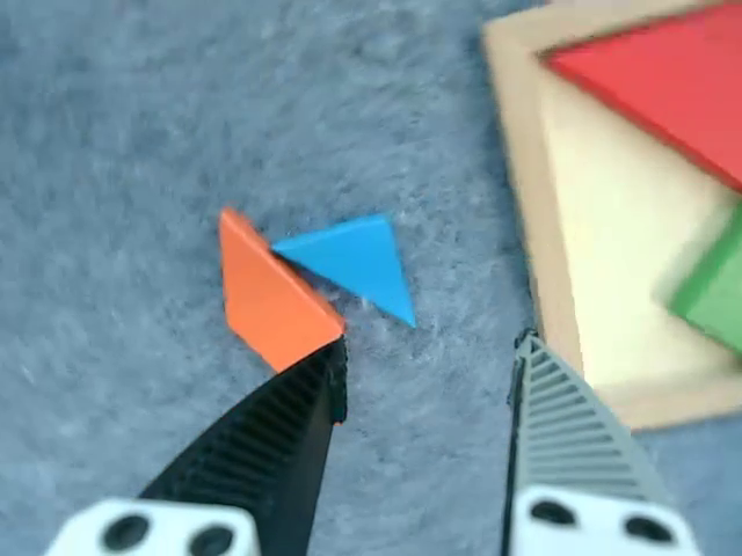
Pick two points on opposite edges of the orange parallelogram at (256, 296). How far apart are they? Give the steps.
Actual size ≈ 2.5 cm
Opposite edges: (228, 325), (288, 266)
Size in the image = √((288 − 228)² + (325 − 266)²) = 84 px
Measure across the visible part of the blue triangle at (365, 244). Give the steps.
Actual size ≈ 2.4 cm
Opposite edges: (342, 288), (382, 215)
Size in the image = √((382 − 342)² + (288 − 215)²) = 83 px
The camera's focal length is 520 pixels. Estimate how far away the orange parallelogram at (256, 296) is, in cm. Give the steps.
Depth = focal length × actual size ÷ size in the image = 520 × 2.5 ÷ 84 = 15.5 cm
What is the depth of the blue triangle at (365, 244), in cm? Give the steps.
Depth = focal length × actual size ÷ size in the image = 520 × 2.4 ÷ 83 = 15.0 cm
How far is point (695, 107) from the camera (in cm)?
13.6
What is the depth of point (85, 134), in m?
0.151
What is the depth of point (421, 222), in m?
0.156
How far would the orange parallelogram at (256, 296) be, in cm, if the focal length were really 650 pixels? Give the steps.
Depth = focal length × actual size ÷ size in the image = 650 × 2.5 ÷ 84 = 19.3 cm
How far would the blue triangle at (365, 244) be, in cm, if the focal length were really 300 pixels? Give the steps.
Depth = focal length × actual size ÷ size in the image = 300 × 2.4 ÷ 83 = 8.7 cm
